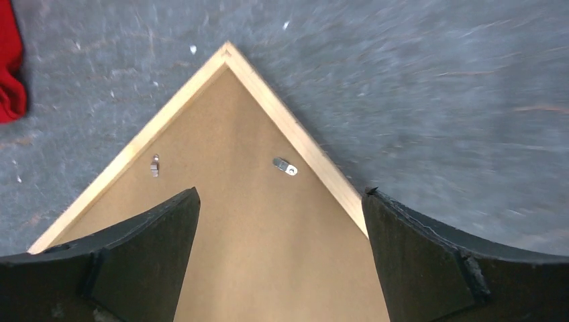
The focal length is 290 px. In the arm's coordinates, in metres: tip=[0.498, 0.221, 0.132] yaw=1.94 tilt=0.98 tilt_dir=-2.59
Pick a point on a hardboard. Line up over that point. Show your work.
Hardboard: at (281, 267)
Spot straight below the gripper: (314, 189)
Offset right in the image ≈ -0.031 m
Offset up in the image ≈ -0.073 m
Image right, in the arm's axes = (cos(yaw), sin(yaw)) = (cos(1.94), sin(1.94)) = (-0.361, 0.933)
Image up, in the arm's axes = (-sin(yaw), cos(yaw)) = (-0.933, -0.361)
Move = offset right · image right + offset up · image up = -0.031 · (-0.361, 0.933) + (-0.073) · (-0.933, -0.361) = (0.079, -0.003) m
New position = tip + move = (0.498, 0.221) + (0.079, -0.003) = (0.577, 0.218) m
Distance to move = √(0.079² + (-0.003)²) = 0.079 m
Lined up to begin with (within 0.02 m)? 0.079 ≥ 0.02, so no
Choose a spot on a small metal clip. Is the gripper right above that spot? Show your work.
Small metal clip: at (283, 166)
Spot straight below the gripper: (314, 189)
Offset right in the image ≈ -0.028 m
Offset up in the image ≈ 0.020 m
Image right, in the arm's axes = (cos(yaw), sin(yaw)) = (cos(1.94), sin(1.94)) = (-0.361, 0.933)
Image up, in the arm's axes = (-sin(yaw), cos(yaw)) = (-0.933, -0.361)
Move = offset right · image right + offset up · image up = -0.028 · (-0.361, 0.933) + 0.020 · (-0.933, -0.361) = (-0.009, -0.033) m
New position = tip + move = (0.498, 0.221) + (-0.009, -0.033) = (0.489, 0.188) m
Distance to move = √((-0.009)² + (-0.033)²) = 0.034 m
Lined up (within 0.02 m)? 0.034 ≥ 0.02, so no
